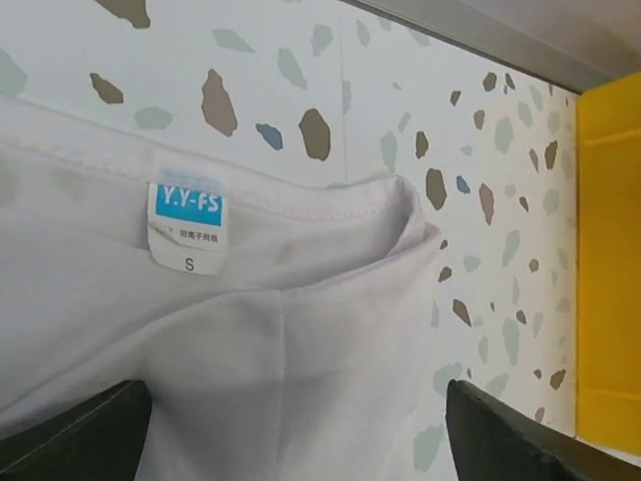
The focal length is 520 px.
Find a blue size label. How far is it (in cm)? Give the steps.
Location: (186, 204)
Edges: (155, 199), (221, 210)
Apparent size = sqrt((221 - 155)**2 + (210 - 199)**2) = 67 px
Actual size ~ 2.1 cm
Distance from the camera = focal length * actual size / apparent size = 520 * 2.1 / 67 = 16.3 cm
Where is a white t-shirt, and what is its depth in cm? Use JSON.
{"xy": [280, 363], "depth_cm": 17.7}
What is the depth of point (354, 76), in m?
0.206
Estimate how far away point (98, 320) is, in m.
0.146
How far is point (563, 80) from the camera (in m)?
0.311
